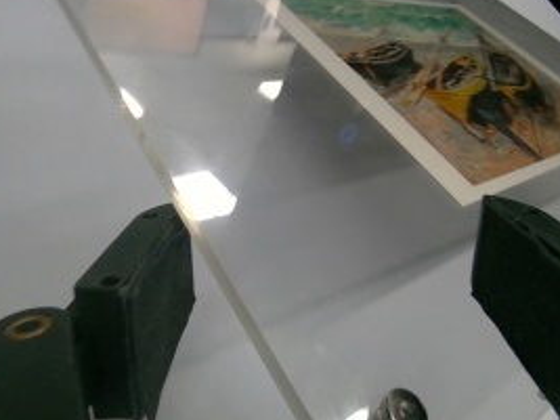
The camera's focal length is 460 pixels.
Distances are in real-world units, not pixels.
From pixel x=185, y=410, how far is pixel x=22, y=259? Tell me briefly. About 0.059 meters.
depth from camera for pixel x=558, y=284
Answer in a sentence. I'd say 0.074 meters.
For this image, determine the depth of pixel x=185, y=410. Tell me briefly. Looks like 0.121 meters.
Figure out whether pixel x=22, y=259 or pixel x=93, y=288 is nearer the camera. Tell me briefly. Pixel x=93, y=288, it seems.
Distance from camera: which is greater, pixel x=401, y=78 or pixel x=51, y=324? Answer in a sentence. The farther one is pixel x=401, y=78.
